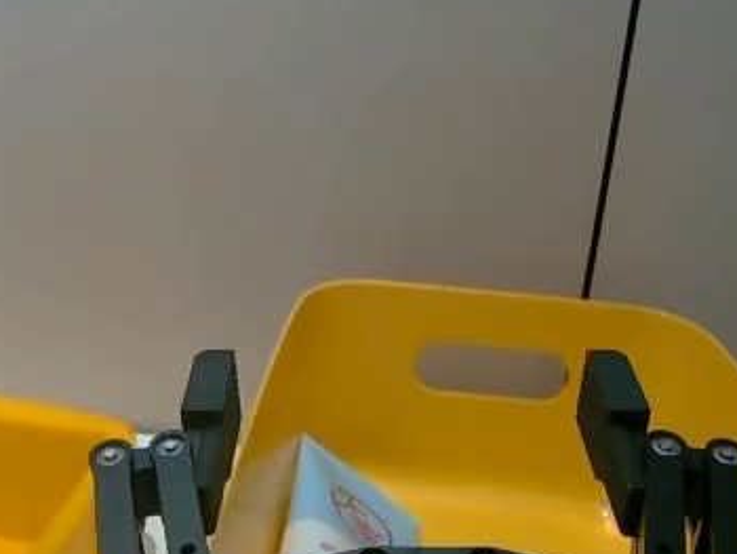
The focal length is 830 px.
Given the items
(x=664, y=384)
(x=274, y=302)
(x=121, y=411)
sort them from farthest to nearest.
(x=121, y=411) > (x=274, y=302) > (x=664, y=384)

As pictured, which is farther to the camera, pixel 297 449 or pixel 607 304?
pixel 607 304

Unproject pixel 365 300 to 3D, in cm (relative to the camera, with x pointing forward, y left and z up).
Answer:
(42.2, 0.2, -1.1)

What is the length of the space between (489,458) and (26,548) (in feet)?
0.771

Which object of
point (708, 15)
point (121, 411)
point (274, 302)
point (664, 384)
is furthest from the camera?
point (121, 411)

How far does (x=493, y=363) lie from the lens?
458 mm

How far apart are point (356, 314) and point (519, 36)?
0.520ft

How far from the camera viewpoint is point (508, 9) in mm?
385

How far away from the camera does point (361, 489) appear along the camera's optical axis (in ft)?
1.358

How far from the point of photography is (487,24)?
0.388 metres

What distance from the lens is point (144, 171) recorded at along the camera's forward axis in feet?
1.410

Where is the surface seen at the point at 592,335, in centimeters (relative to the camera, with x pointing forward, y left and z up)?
(42.7, -11.4, -3.0)

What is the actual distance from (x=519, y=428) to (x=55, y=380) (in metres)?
0.266

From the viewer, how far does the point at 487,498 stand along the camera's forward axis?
17.99 inches

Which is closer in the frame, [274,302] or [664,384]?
[664,384]

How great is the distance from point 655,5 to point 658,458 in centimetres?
29.3

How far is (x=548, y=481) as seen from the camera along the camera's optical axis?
45.5 cm

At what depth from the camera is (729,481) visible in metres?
0.145

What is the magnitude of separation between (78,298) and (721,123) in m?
0.351

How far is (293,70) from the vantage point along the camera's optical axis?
1.323ft

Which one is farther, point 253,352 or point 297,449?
point 253,352

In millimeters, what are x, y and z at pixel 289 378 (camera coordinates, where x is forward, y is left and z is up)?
(380, 36, -45)

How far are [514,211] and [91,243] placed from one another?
8.95 inches
